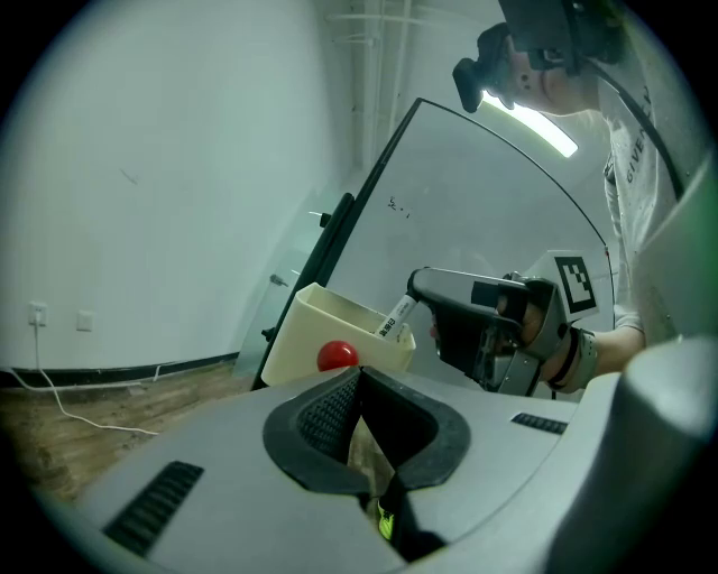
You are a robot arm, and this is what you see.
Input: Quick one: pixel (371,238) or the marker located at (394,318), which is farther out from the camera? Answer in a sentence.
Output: Between pixel (371,238) and the marker located at (394,318), the one that lies farther from the camera is pixel (371,238).
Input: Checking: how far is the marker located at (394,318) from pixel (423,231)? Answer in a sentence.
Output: The 3D distance between the marker located at (394,318) and pixel (423,231) comes to 0.193 meters.
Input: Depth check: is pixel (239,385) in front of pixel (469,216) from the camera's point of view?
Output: No.
